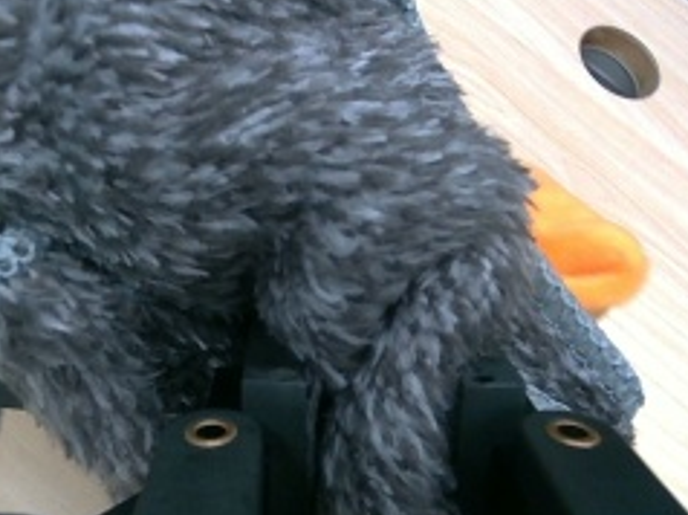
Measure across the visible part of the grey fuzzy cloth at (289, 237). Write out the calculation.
True size ≈ 6.8 cm
Edges: (21, 398), (477, 125)
Size in pixels = sqrt((477 - 21)^2 + (398 - 125)^2) = 531 px
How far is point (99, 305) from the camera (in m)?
0.080
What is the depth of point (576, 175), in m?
0.309
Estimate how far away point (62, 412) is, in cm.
8.2
